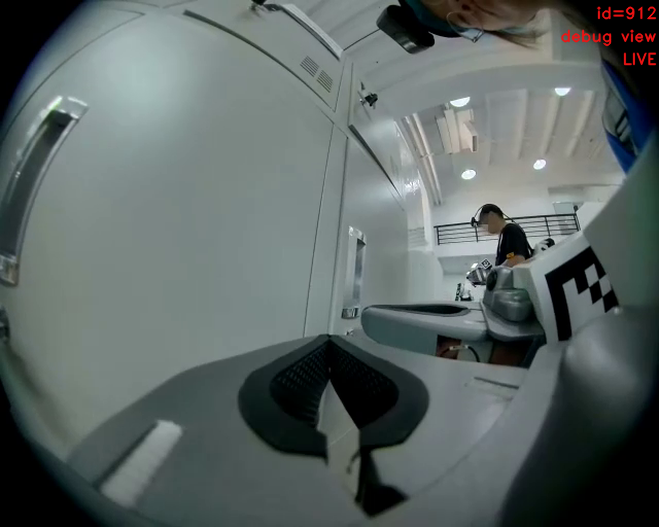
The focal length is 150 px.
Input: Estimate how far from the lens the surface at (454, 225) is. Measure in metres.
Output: 4.524
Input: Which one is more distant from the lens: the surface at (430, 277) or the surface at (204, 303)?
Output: surface at (430, 277)
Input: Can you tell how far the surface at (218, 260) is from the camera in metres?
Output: 0.084
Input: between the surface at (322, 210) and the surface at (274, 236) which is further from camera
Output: surface at (322, 210)
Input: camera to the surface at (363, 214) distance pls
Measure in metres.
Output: 0.220
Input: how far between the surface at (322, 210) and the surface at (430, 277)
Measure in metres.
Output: 0.403
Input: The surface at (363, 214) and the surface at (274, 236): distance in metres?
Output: 0.149
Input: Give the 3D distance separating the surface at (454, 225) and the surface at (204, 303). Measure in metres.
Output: 6.408
